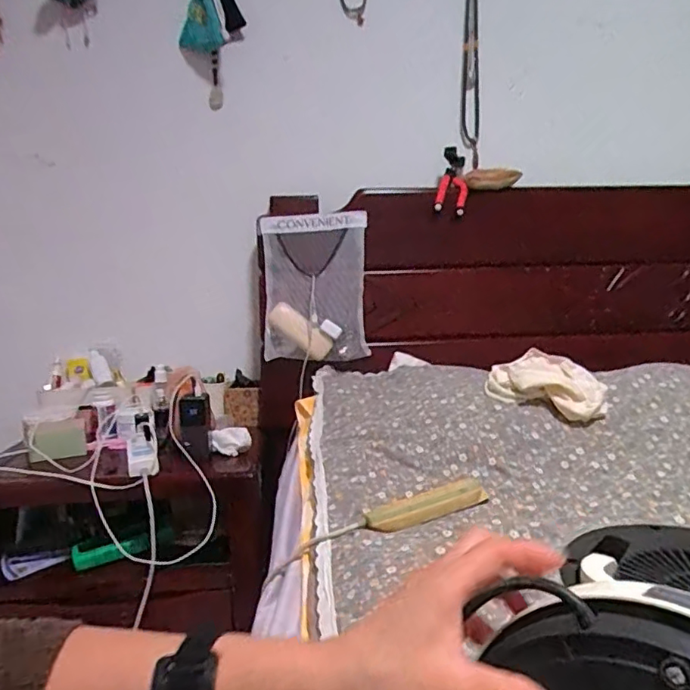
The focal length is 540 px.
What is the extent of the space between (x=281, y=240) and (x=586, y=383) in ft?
2.491

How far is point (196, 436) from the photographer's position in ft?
3.583

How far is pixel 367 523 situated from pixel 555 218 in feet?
3.260

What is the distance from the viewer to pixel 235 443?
116.9 centimetres

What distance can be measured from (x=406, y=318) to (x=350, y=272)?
180mm

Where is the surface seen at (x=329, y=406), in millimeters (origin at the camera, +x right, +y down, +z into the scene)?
(-34, 134, 1186)

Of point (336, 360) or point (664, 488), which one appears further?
point (336, 360)

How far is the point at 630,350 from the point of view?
142.7 centimetres

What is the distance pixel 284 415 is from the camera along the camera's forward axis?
1396 millimetres

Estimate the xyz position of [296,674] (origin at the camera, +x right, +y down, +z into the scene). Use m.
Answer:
(-0.027, 0.182, 0.301)

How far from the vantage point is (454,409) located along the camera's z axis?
0.995 m

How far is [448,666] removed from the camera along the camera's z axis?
27.8cm

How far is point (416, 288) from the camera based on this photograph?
4.523ft

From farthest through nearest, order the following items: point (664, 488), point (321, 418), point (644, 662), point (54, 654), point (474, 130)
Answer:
1. point (474, 130)
2. point (321, 418)
3. point (664, 488)
4. point (54, 654)
5. point (644, 662)

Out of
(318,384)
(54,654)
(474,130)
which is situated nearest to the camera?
(54,654)

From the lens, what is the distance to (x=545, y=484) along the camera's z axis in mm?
842

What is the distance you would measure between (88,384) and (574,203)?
1.311m

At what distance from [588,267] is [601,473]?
26.00 inches

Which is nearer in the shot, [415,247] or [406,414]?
[406,414]

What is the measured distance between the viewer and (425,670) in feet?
0.922

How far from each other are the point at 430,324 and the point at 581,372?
1.488 feet

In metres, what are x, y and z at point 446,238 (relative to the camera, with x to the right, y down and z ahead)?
(0.254, -0.267, 1.370)

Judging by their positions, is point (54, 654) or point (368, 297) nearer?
point (54, 654)
